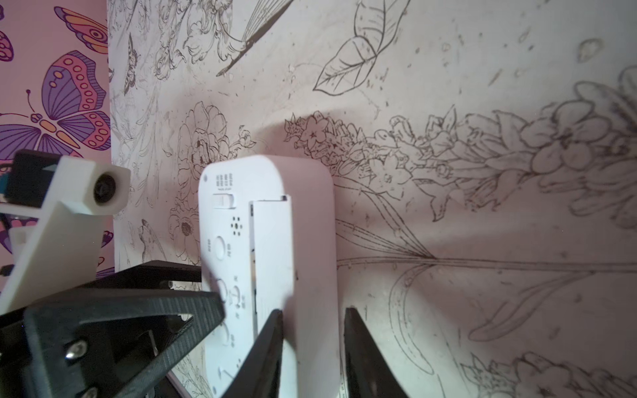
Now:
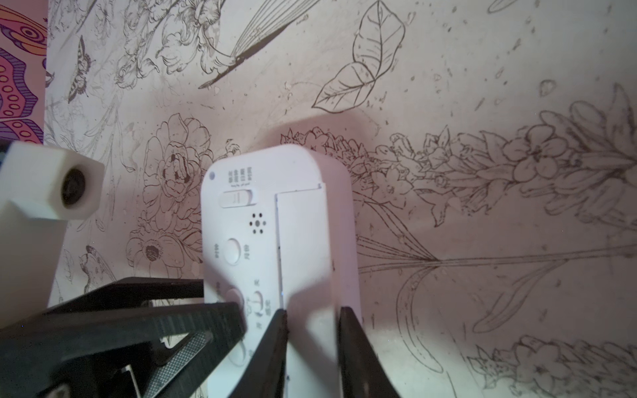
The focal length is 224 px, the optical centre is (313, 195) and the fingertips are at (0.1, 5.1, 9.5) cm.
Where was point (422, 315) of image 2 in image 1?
[415, 313]
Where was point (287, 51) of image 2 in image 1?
[291, 30]
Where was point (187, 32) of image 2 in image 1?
[206, 20]
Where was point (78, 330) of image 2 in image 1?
[93, 302]
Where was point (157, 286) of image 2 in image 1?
[172, 270]
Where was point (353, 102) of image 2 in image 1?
[353, 83]
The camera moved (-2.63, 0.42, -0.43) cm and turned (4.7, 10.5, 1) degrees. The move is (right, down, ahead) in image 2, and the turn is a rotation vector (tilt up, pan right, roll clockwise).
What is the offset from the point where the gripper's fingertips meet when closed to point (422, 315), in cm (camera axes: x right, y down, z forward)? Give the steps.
Same point in image 1: (415, 313)
Lens distortion: small
Corrected for the turn = (415, 313) rotated by (-4.7, -10.5, -1) degrees = (374, 327)
Disparity in x = 374 - 422 = -48 px
Pixels from centre = 374 - 313 = 61 px
Depth = (focal length * move right - pixels from centre * move ahead) / disparity = (224 * (-2.63) - 61 * (-0.43)) / (-48) = (-589.12 - (-26.23)) / (-48) = -562.89 / (-48) = 11.7 cm
Right of the camera ~ 5.7 cm
Down from the camera ~ 5.9 cm
Offset = (right, down, depth) - fingertips = (5.7, 5.9, 11.7) - (0.1, 5.1, 9.5) = (5.6, 0.8, 2.2) cm
Between the fingers? no
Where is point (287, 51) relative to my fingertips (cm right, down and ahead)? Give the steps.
Same point in image 1: (291, 30)
Lens distortion: small
Corrected for the turn = (291, 30) rotated by (-4.7, -10.5, -1) degrees = (248, 52)
Disparity in x = 248 - 287 = -39 px
Pixels from centre = 248 - 313 = -65 px
Depth = (focal length * move right - pixels from centre * move ahead) / disparity = (224 * (-2.63) - (-65) * (-0.43)) / (-39) = (-589.12 - 27.95) / (-39) = -617.07 / (-39) = 15.8 cm
Right of the camera ~ -1.8 cm
Down from the camera ~ -9.5 cm
Offset = (right, down, depth) - fingertips = (-1.8, -9.5, 15.8) - (0.1, 5.1, 9.5) = (-1.9, -14.6, 6.3) cm
Between the fingers? no
